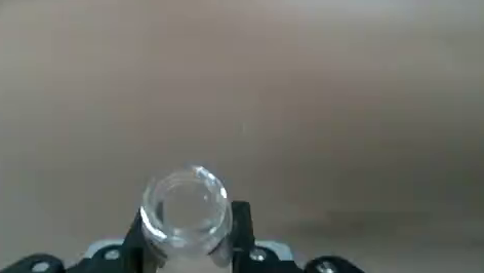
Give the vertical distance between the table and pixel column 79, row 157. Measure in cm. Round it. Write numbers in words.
zero centimetres
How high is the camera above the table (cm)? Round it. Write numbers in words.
twenty-two centimetres
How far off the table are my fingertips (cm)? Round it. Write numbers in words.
seven centimetres
